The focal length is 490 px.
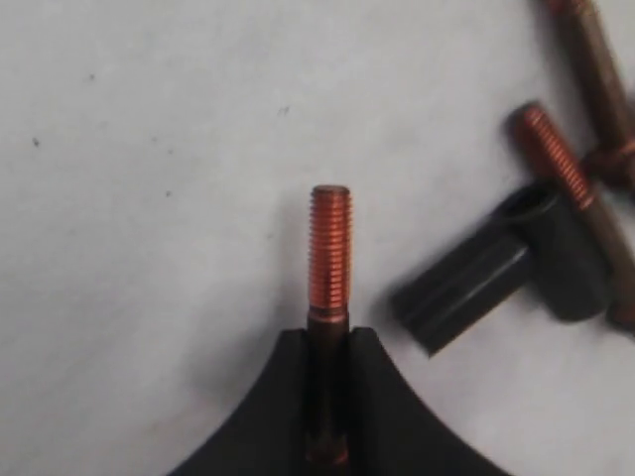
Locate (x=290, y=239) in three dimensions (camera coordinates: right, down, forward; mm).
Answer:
(-8, 6, 128)

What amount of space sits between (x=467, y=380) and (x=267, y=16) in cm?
11.4

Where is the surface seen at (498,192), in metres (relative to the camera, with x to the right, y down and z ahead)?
(0.048, -0.007, 0.134)

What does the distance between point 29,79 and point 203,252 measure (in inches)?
2.18

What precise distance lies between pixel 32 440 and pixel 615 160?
16.9cm

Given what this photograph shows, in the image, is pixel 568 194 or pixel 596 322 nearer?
pixel 568 194

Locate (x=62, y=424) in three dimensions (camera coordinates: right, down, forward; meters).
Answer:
(-0.068, 0.054, 0.128)

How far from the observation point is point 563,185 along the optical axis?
4.78 inches

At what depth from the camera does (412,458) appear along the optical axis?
0.226ft

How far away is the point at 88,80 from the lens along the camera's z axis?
0.11 metres

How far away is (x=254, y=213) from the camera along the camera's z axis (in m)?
0.12

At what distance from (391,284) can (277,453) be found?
0.232ft

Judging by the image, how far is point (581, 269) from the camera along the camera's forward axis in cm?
12.3

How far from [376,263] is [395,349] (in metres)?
0.03

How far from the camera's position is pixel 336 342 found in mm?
108

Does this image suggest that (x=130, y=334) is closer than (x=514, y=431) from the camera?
Yes

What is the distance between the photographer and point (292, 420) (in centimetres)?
8.2

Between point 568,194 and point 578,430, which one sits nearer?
point 568,194

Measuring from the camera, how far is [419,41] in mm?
122

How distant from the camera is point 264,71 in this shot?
0.386ft

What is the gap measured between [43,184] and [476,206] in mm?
109
